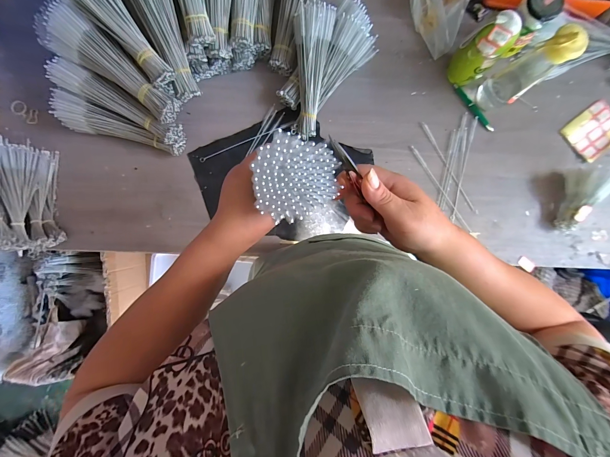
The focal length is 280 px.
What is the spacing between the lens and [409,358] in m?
0.153

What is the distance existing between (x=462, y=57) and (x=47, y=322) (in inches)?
53.45

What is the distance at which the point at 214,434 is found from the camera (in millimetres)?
161

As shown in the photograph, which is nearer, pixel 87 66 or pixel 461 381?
pixel 461 381

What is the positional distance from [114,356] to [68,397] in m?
0.054

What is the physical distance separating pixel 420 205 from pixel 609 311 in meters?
0.918

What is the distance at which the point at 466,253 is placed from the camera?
27.6 cm

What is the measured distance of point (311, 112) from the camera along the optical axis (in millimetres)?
581

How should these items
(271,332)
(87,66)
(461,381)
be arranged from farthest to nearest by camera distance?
1. (87,66)
2. (271,332)
3. (461,381)

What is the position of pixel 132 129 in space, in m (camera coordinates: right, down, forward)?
(-0.357, -0.204, 0.572)

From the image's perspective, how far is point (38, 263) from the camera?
816mm

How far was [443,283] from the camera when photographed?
20.1 centimetres

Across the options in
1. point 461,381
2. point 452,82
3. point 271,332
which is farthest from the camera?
point 452,82

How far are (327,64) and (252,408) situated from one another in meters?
0.597

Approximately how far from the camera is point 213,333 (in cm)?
21.1

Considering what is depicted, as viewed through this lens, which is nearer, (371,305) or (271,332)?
(371,305)

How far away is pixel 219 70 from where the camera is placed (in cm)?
60.2

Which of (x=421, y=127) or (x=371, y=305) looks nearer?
(x=371, y=305)

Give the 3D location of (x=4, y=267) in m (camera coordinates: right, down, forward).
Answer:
(-0.951, 0.124, 0.875)

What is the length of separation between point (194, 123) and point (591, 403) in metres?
0.715

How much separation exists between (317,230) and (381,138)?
252 millimetres

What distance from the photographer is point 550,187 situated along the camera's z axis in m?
0.624

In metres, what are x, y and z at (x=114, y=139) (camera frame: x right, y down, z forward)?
(-0.423, -0.198, 0.614)
